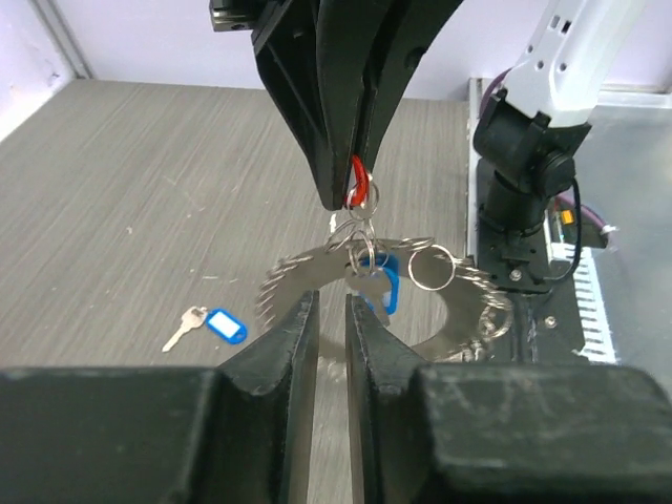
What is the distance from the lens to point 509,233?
1.443ft

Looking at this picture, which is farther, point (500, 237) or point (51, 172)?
point (51, 172)

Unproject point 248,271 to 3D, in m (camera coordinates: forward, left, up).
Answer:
(0.448, 0.095, -0.019)

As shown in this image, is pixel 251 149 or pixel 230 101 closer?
pixel 251 149

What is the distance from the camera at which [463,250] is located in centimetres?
44.7

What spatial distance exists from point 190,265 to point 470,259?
0.31m

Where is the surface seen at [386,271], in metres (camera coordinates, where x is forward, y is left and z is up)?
(0.206, -0.025, -0.009)

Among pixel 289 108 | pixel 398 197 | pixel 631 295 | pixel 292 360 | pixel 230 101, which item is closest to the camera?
pixel 292 360

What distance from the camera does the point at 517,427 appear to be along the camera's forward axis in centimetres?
3.2

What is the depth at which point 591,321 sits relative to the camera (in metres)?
0.38

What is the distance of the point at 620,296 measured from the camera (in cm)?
39.7

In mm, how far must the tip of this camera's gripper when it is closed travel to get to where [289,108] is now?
97

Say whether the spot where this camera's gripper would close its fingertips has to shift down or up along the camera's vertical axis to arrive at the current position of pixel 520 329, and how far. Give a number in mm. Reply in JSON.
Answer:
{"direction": "down", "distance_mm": 54}

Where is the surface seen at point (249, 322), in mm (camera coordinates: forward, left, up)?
(408, 86, -68)

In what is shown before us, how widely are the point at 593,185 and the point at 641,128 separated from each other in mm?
149

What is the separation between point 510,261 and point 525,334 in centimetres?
7.8

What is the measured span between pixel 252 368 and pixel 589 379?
6.0 centimetres

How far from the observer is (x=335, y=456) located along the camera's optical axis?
32.6cm

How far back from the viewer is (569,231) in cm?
45.8

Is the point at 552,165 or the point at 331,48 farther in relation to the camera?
the point at 552,165

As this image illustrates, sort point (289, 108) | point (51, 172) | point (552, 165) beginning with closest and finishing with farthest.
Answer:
point (289, 108) < point (552, 165) < point (51, 172)

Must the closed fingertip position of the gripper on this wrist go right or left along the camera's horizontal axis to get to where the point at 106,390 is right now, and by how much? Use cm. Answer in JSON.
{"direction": "left", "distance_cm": 1.7}

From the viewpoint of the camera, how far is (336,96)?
15.1 cm

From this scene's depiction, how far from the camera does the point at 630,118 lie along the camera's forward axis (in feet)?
1.87

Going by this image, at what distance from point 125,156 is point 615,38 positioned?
1.933 ft

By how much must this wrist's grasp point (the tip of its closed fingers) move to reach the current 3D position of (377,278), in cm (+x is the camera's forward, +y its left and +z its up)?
(5.7, -2.3, 0.4)

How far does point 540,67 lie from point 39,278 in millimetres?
547
